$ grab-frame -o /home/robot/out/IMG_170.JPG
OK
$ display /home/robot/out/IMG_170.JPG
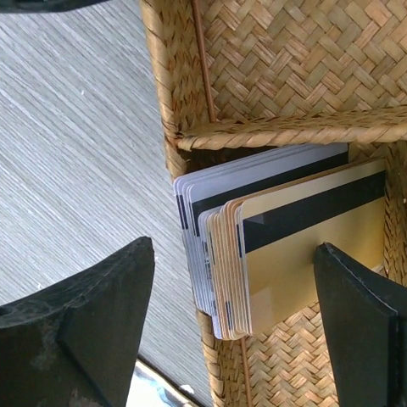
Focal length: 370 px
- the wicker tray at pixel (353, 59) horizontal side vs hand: right
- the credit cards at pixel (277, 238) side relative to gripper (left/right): right
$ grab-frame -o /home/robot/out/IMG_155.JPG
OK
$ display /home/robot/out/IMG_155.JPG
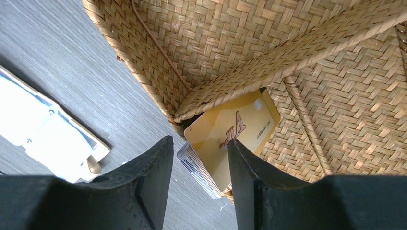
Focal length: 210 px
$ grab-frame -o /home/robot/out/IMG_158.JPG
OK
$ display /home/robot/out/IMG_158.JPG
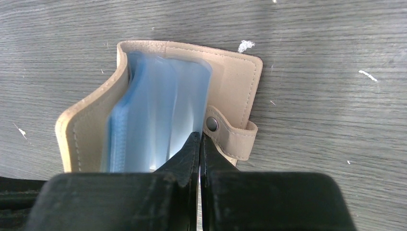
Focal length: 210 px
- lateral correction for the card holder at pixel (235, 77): right
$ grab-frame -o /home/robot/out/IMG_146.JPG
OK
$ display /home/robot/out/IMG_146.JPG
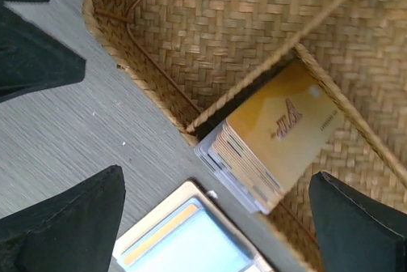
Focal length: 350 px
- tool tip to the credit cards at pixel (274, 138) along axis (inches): 2
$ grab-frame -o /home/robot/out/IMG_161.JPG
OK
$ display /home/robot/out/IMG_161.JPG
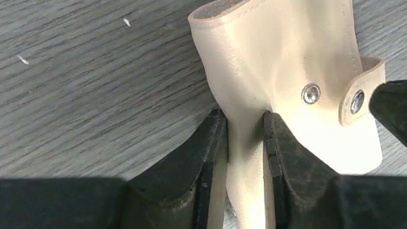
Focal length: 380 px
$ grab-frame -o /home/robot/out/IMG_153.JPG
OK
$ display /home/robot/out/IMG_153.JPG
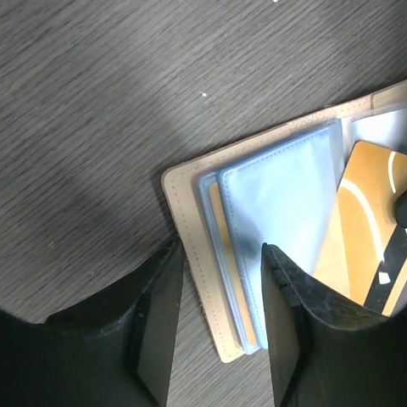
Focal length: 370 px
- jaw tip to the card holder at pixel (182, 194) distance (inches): 1
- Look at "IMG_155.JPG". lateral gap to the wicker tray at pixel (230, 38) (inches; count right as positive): +1
